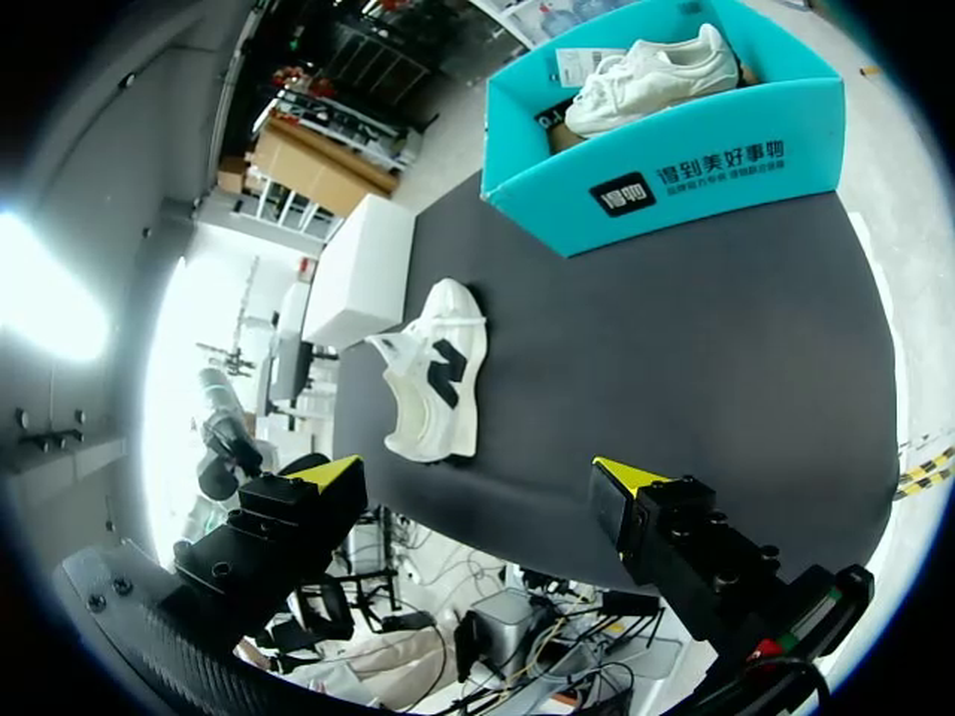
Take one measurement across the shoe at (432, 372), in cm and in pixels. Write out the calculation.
Real span ≈ 14.5 cm
Opposite edges: (385, 381), (481, 363)
Span in pixels = √((481 − 385)² + (381 − 363)²) = 98 px
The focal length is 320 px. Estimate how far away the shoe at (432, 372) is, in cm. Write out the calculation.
Depth = focal length × real span / span in pixels = 320 × 14.5 / 98 = 47.3 cm
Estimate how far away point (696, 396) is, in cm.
25.4
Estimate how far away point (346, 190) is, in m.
2.98
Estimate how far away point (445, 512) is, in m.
0.47
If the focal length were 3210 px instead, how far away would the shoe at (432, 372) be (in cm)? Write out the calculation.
Depth = focal length × real span / span in pixels = 3210 × 14.5 / 98 = 474.9 cm
